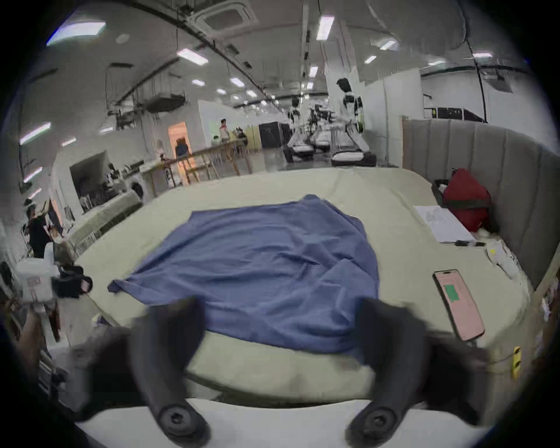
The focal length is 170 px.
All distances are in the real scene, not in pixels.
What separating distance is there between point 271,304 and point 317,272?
4.12 inches

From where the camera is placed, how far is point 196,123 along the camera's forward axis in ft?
18.91

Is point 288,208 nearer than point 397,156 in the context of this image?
Yes

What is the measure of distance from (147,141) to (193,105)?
108.44 inches

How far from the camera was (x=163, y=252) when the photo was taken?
0.41m

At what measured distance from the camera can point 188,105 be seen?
531.2 centimetres

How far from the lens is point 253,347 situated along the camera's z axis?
19.9 centimetres

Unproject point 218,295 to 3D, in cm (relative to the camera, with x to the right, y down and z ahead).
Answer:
(-11.6, 13.5, 28.1)

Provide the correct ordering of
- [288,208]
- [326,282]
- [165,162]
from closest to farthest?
[326,282]
[288,208]
[165,162]

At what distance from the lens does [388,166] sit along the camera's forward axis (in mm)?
2668

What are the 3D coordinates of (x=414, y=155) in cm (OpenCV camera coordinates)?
(81.1, -41.7, 73.0)

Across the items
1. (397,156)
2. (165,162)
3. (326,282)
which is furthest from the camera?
(397,156)

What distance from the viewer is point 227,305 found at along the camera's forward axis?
0.26m

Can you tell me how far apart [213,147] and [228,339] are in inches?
81.18

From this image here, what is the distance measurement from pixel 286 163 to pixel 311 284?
3.98 metres

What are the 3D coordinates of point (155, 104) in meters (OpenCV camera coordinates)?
(-4.899, -4.714, 4.124)

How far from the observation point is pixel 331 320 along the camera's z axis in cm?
20.1

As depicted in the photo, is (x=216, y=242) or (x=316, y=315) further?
(x=216, y=242)

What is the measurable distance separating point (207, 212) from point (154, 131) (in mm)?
8569

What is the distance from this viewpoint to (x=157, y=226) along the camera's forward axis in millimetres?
628

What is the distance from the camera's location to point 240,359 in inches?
7.21

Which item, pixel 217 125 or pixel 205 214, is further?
pixel 217 125

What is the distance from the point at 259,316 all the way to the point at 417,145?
1.11m
